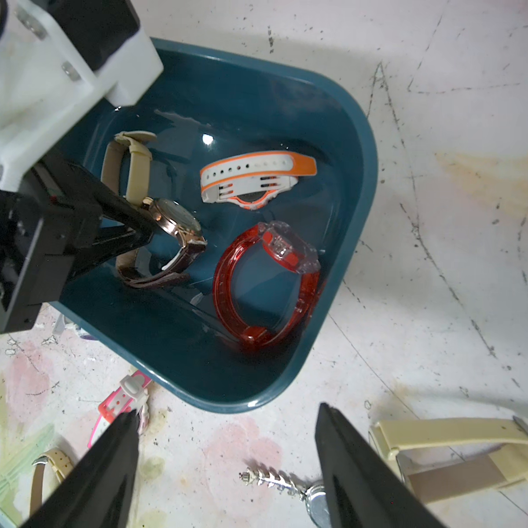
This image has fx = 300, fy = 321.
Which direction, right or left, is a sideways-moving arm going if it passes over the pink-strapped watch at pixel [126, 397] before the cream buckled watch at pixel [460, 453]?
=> Right
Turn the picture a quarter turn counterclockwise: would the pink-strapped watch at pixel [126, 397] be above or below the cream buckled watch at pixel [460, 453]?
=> Below
